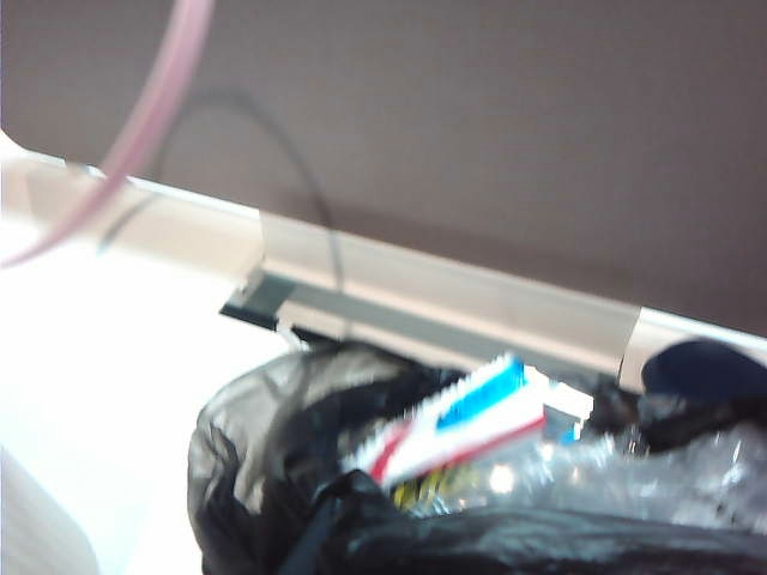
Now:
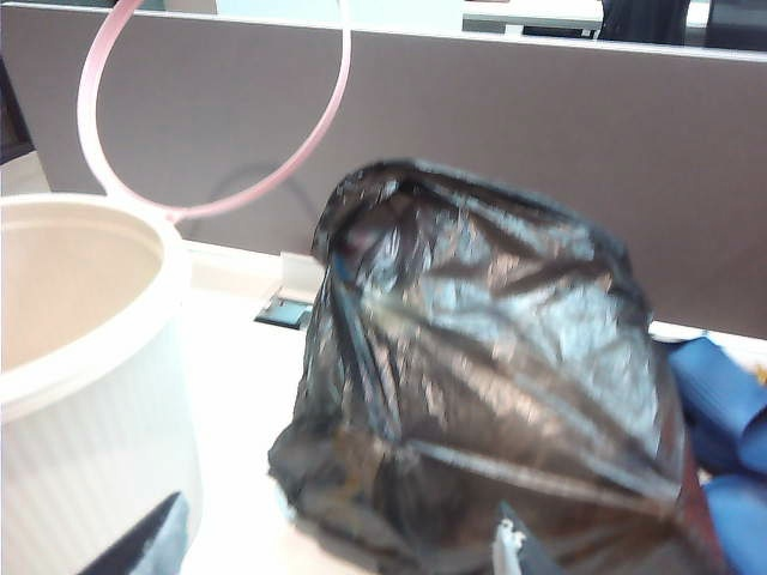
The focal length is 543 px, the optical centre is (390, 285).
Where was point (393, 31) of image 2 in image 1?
out of view
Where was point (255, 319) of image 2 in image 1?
[222, 310]
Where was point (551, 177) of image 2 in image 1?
[661, 134]
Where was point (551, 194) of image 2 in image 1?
[658, 161]
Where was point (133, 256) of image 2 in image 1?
out of view
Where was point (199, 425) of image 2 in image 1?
[118, 488]
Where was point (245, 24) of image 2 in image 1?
out of view
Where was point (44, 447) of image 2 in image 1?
out of view
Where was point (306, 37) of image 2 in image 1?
out of view
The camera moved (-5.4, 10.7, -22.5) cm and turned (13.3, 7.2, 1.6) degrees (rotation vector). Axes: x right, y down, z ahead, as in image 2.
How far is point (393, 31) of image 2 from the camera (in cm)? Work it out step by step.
In image 1: out of view, so can't triangulate
Estimated depth ≈ 58.6 cm
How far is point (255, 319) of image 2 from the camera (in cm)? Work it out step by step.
In image 1: (222, 310)
Lens distortion: small
With the camera's turn undone = (222, 310) rotated by (-13.3, -7.2, -1.6) degrees = (137, 451)
Shift in y = 451 - 319 = 132 px
Pixels from centre = 451 - 285 = 166 px
Depth = (focal length · move down - pixels from centre · move ahead) / shift = (543 · 10.7 - 166 · (-22.5)) / 132 = (5810.1 - (-3735)) / 132 = 9545.1 / 132 = 72.3 cm
